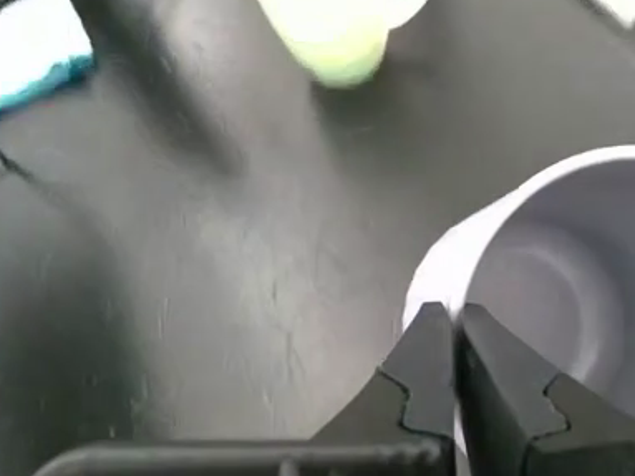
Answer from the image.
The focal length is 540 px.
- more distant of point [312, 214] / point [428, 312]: Point [312, 214]
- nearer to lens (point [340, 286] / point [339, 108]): Point [340, 286]
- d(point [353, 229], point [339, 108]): 102 millimetres
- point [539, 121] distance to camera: 340 millimetres
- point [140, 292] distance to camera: 362 millimetres
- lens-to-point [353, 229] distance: 341 millimetres
